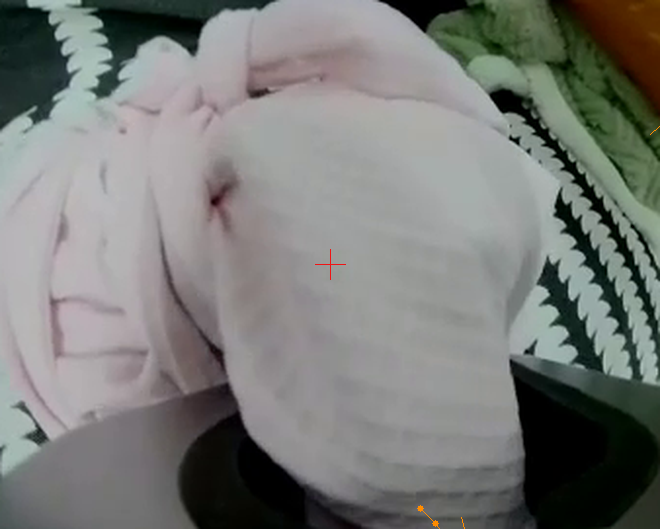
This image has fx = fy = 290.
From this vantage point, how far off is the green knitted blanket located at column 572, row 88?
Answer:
22.3cm
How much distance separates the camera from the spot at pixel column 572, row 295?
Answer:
19.1cm
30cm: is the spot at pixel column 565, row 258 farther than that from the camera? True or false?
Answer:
false
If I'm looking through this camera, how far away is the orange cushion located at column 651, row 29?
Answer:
10.5cm
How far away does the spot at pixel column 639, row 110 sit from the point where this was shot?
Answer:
17.3cm
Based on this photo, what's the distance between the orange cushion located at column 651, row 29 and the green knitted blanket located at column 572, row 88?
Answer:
11.8cm
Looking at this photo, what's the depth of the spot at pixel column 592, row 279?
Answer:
19.6cm
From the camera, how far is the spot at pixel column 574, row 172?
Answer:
23.6cm
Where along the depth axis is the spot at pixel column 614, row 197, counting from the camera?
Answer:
22.9cm
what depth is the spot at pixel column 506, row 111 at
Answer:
25.1cm
